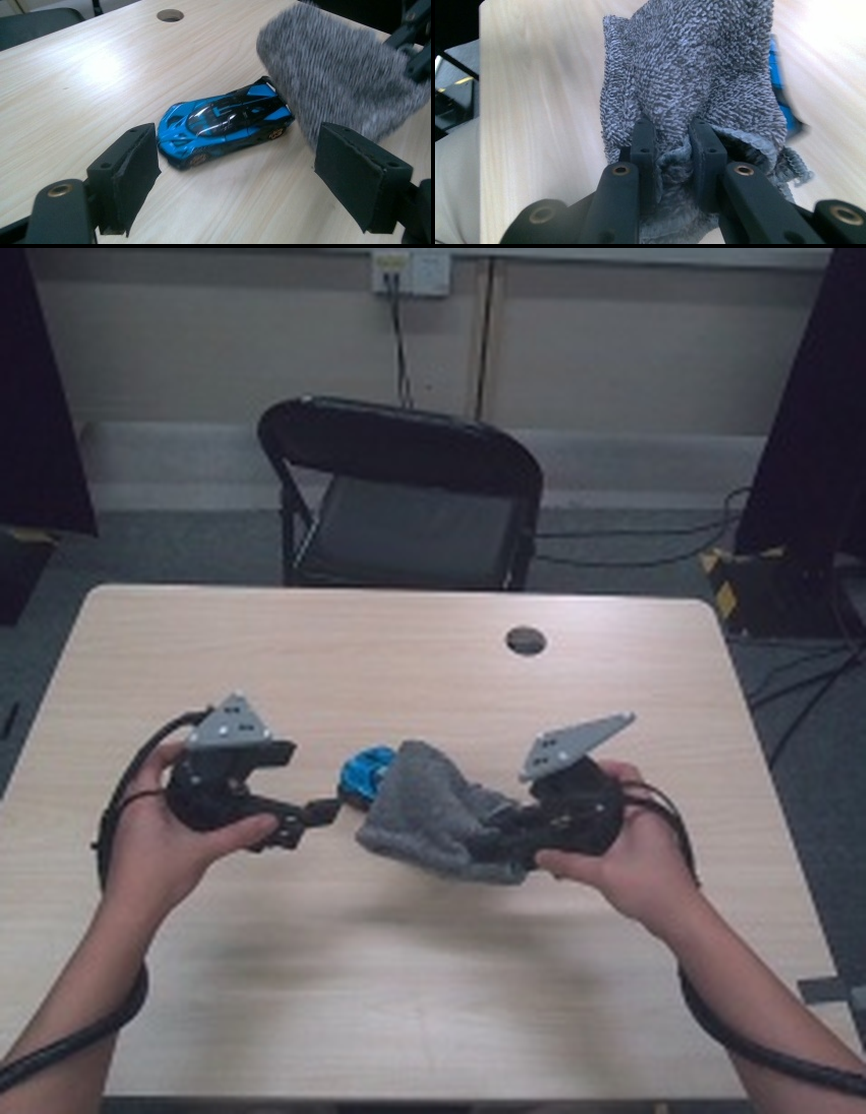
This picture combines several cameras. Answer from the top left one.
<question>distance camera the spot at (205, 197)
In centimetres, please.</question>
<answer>20.3cm.</answer>
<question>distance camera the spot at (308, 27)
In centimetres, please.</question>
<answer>16.7cm.</answer>
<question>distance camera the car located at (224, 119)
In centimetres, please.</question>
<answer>22.0cm.</answer>
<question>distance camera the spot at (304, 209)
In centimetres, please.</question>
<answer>20.1cm.</answer>
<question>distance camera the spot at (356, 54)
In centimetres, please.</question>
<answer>16.0cm.</answer>
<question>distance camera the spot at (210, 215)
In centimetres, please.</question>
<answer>19.3cm.</answer>
